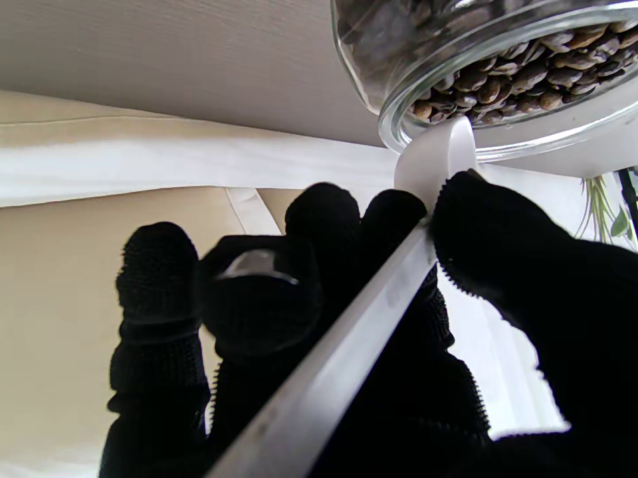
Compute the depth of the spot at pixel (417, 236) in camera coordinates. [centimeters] 9.4
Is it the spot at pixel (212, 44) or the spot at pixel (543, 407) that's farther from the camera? spot at pixel (543, 407)
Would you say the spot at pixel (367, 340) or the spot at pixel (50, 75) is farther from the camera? spot at pixel (50, 75)
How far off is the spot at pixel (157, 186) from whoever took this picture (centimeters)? 32.9
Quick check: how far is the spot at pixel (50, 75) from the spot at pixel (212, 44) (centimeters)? 13.7
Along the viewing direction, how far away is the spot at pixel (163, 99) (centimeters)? 33.0
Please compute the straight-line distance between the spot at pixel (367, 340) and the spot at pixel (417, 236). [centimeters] 3.4
